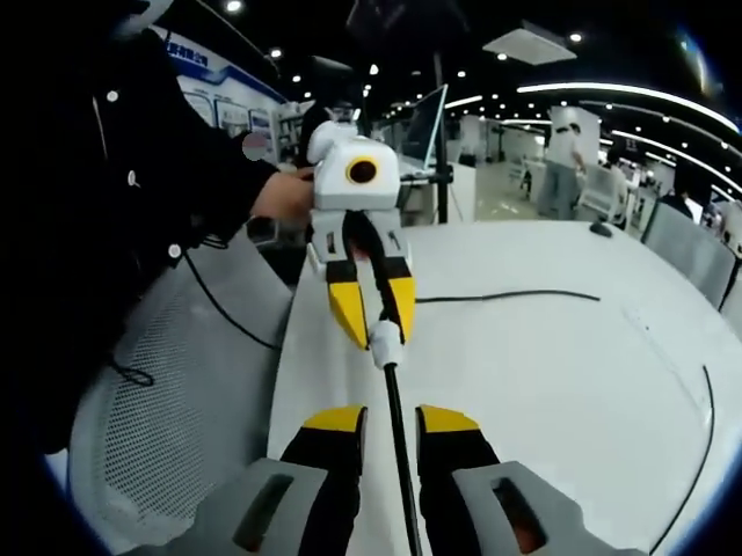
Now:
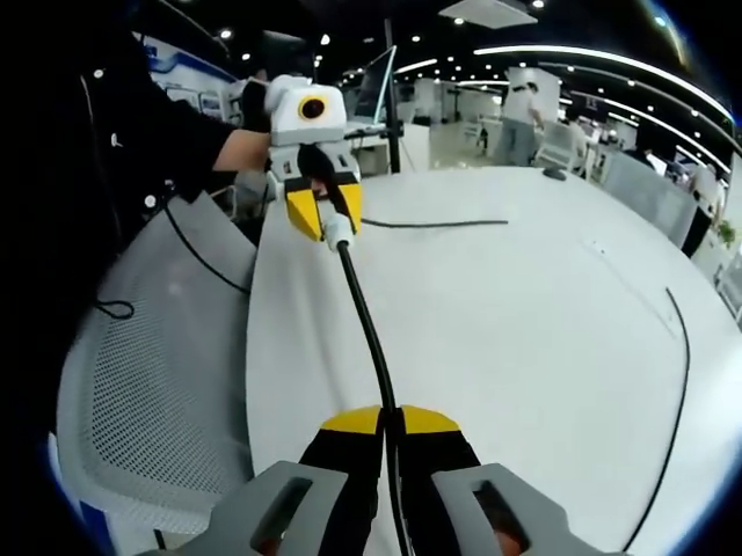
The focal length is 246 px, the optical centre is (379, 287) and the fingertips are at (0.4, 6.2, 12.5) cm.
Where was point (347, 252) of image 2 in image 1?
[394, 375]
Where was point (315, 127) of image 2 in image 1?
[365, 193]
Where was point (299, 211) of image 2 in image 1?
[343, 311]
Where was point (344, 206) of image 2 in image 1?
[394, 307]
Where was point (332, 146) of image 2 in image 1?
[382, 216]
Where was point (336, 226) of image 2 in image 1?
[384, 340]
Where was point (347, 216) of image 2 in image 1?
[396, 322]
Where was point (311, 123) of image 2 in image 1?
[360, 188]
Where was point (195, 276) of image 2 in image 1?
[220, 328]
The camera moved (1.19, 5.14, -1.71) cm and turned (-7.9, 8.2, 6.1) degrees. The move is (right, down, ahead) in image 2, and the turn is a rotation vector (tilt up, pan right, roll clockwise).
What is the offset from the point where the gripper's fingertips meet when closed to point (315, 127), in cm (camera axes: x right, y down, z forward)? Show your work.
Same point in image 1: (365, 193)
Lens distortion: too large to triangulate
Depth ≈ 20.2 cm
Right of the camera ≈ -6.3 cm
Down from the camera ≈ -15.9 cm
Offset = (right, down, depth) − fingertips = (-6.3, -15.9, 20.2) − (0.4, 6.2, 12.5) = (-6.7, -22.1, 7.7) cm
Between the fingers? no
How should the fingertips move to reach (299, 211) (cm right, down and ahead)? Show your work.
Same point in image 1: (343, 311)
Lens distortion: too large to triangulate
Depth ≈ 19.1 cm
Right of the camera ≈ -6.6 cm
Down from the camera ≈ -6.3 cm
Offset = (right, down, depth) − fingertips = (-6.6, -6.3, 19.1) − (0.4, 6.2, 12.5) = (-7.0, -12.5, 6.6) cm
Between the fingers? no
